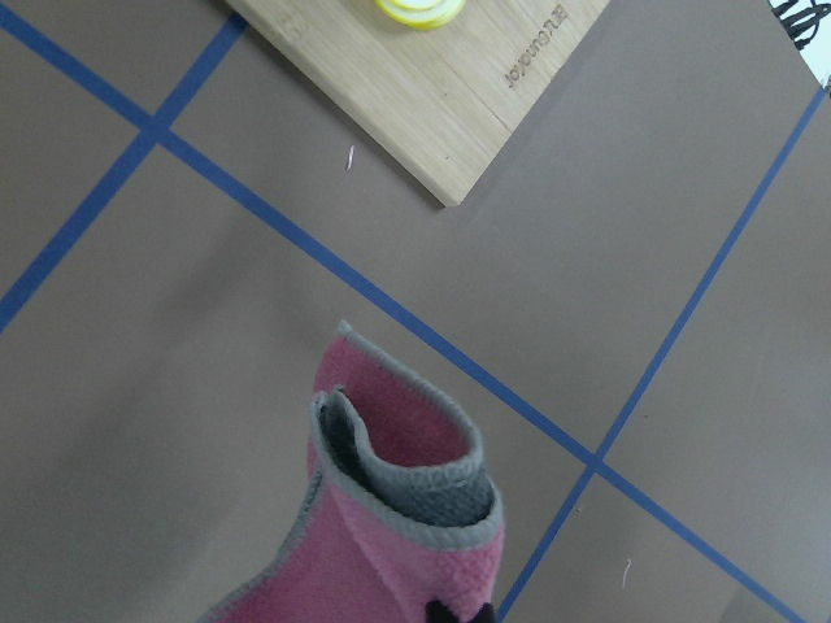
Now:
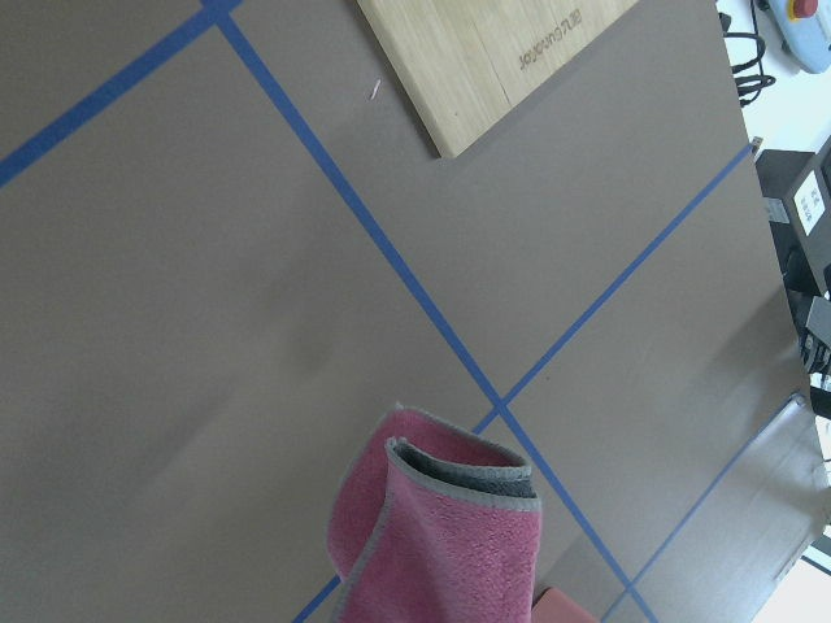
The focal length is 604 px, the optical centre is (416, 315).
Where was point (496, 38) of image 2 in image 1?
[471, 63]
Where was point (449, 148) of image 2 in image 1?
[450, 196]
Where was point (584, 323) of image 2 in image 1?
[673, 344]
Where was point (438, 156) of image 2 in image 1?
[441, 207]
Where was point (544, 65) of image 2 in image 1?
[537, 75]
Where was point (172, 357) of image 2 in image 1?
[199, 497]
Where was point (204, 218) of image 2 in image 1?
[197, 343]
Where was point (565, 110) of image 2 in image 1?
[579, 116]
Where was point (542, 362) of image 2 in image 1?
[632, 401]
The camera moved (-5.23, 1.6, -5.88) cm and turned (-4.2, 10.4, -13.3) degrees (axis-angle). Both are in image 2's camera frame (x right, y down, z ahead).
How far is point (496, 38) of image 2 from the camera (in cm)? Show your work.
In image 1: (471, 63)
Lens distortion: small
With the camera's turn undone = (471, 63) rotated by (4.2, -10.4, 13.3) degrees = (425, 19)
Disparity in x = 425 - 496 = -71 px
Pixels from centre = 425 - 416 = 9 px
Depth = (focal length · move right - pixels from centre · move ahead) / disparity = (604 · (-5.23) - 9 · (-5.88)) / (-71) = (-3158.92 - (-52.92)) / (-71) = -3106 / (-71) = 43.7 cm
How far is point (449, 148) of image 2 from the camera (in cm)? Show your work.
In image 1: (450, 196)
Lens distortion: small
With the camera's turn undone = (450, 196) rotated by (4.2, -10.4, 13.3) degrees = (373, 148)
Disparity in x = 373 - 449 = -76 px
Pixels from centre = 373 - 416 = -43 px
Depth = (focal length · move right - pixels from centre · move ahead) / disparity = (604 · (-5.23) - (-43) · (-5.88)) / (-76) = (-3158.92 - 252.84) / (-76) = -3411.76 / (-76) = 44.9 cm
